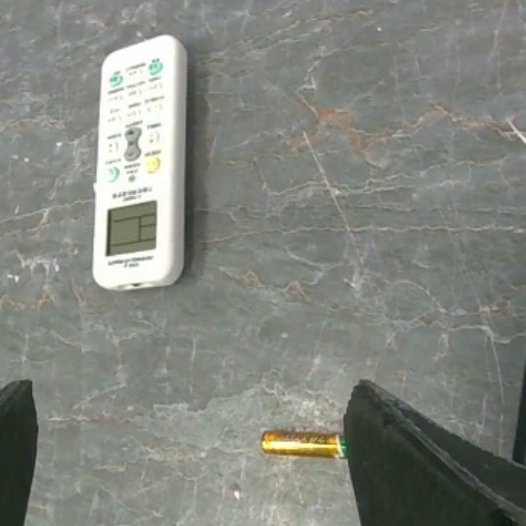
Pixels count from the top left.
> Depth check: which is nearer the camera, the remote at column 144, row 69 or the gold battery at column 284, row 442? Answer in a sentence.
Of the remote at column 144, row 69 and the gold battery at column 284, row 442, the lower depth value goes to the gold battery.
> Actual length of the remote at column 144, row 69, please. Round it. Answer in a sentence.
Judging from the image, the remote at column 144, row 69 is about 13 cm long.
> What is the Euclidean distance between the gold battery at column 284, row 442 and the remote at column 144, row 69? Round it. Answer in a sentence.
A string stretched from the gold battery at column 284, row 442 to the remote at column 144, row 69 would measure 20 cm.
